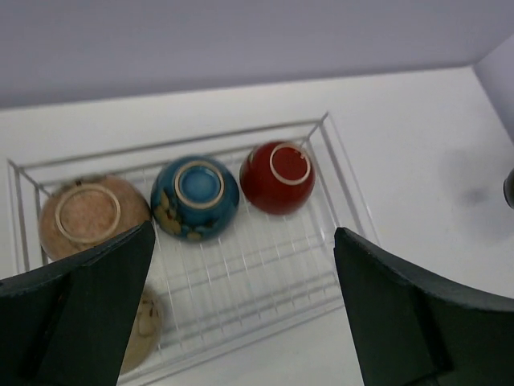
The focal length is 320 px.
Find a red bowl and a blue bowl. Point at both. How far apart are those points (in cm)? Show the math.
Red bowl: pixel (277, 177), depth ≈ 42.3 cm
Blue bowl: pixel (195, 190), depth ≈ 38.4 cm
Gap in the image plane ≈ 10.4 cm
Depth gap = 42.3 - 38.4 = 3.9 cm
Total distance = √(gap in the image plane² + depth gap²) = √(10.4² + 3.9²) = 11.1 cm
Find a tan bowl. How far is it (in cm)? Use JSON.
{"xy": [147, 327], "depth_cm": 34.1}
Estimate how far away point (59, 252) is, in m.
0.341
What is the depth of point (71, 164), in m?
0.464
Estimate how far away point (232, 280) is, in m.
0.472
